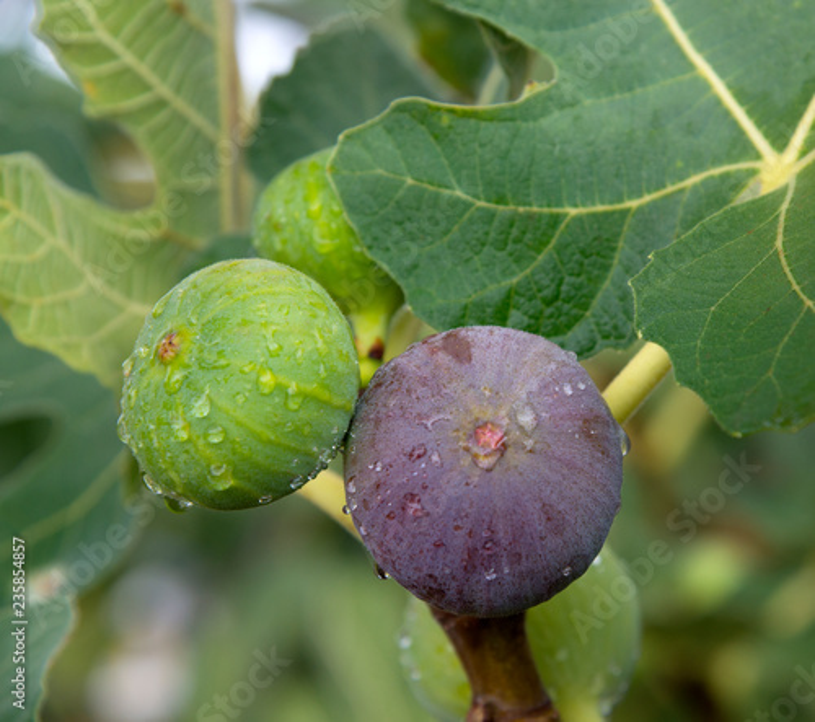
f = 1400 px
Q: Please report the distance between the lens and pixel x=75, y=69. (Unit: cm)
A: 34.6 cm
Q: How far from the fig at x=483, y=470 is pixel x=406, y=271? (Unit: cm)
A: 5.3 cm
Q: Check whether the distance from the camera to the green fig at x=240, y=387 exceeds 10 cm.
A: Yep
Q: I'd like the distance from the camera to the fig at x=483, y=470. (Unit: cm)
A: 22.9 cm
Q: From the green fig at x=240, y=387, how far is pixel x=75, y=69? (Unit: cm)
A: 14.7 cm
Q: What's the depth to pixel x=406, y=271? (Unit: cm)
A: 26.8 cm
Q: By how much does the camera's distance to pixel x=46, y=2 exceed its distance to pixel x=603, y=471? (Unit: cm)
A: 9.6 cm
